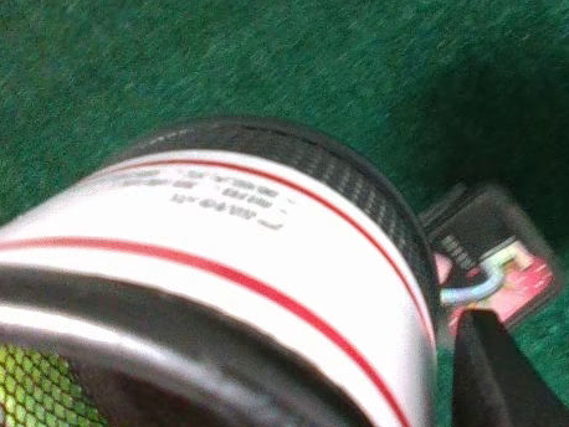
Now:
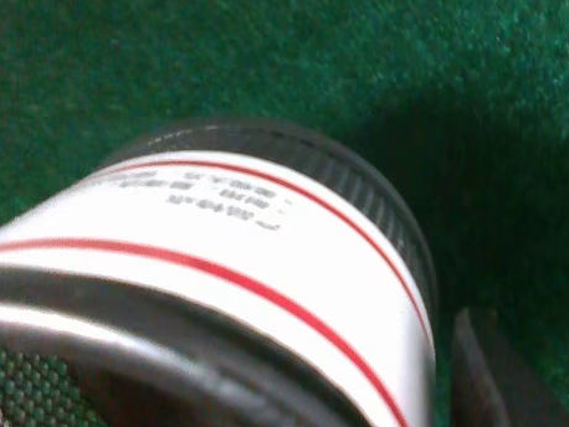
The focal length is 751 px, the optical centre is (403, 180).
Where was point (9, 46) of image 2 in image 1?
out of view
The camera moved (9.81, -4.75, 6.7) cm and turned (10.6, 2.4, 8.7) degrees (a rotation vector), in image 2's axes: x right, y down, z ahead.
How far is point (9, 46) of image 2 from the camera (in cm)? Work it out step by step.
Match in image 1: out of view, so can't triangulate
Depth ≈ 25.5 cm
